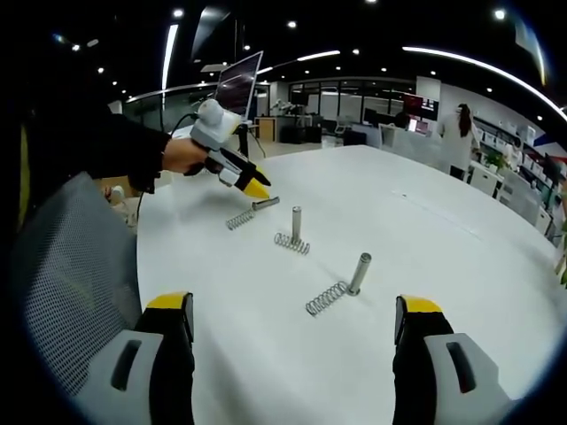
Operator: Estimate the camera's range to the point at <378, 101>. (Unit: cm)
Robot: 443.4 cm
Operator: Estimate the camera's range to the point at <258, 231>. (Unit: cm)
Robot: 30.2 cm
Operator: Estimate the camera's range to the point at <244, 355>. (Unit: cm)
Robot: 13.6 cm
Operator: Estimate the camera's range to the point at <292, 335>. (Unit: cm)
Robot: 15.8 cm
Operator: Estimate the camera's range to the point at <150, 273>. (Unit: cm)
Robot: 20.7 cm
